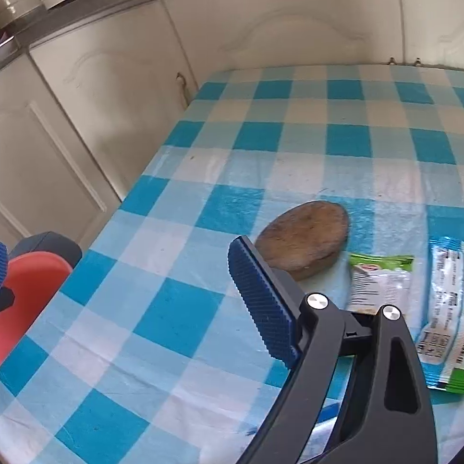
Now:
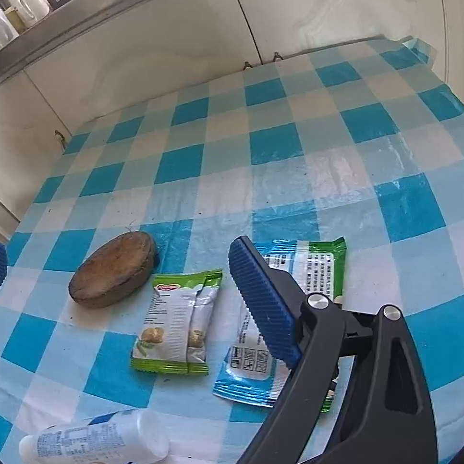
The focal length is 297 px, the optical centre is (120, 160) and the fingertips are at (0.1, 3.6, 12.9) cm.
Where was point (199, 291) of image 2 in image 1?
[404, 274]
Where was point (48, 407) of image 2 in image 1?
[210, 403]
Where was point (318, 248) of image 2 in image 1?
out of view
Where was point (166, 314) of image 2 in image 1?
[377, 295]
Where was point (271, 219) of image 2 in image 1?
[440, 216]
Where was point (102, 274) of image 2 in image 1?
[296, 244]
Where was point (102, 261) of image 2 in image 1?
[291, 229]
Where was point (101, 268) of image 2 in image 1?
[293, 236]
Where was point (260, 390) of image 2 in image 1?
[433, 374]
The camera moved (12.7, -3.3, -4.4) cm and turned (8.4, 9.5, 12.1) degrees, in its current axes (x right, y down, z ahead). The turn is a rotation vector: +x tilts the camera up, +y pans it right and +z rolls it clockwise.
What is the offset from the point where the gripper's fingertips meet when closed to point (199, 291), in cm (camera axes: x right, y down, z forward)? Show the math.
Match in image 1: (404, 274)
Lens distortion: too large to triangulate
Depth by eye ≈ 18.4 cm
Right of the camera ≈ 5.4 cm
Down from the camera ≈ 9.0 cm
Offset = (right, down, depth) − fingertips = (5.4, 9.0, 18.4) − (0.1, 3.6, 12.9) = (5.3, 5.4, 5.5) cm
Between the fingers? no
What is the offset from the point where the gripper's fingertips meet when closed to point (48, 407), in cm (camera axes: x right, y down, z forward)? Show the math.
Match in image 1: (210, 403)
Lens distortion: too large to triangulate
Depth by eye ≈ 16.7 cm
Right of the camera ≈ -5.7 cm
Down from the camera ≈ 19.4 cm
Offset = (right, down, depth) − fingertips = (-5.7, 19.4, 16.7) − (0.1, 3.6, 12.9) = (-5.8, 15.8, 3.8) cm
Between the fingers? no
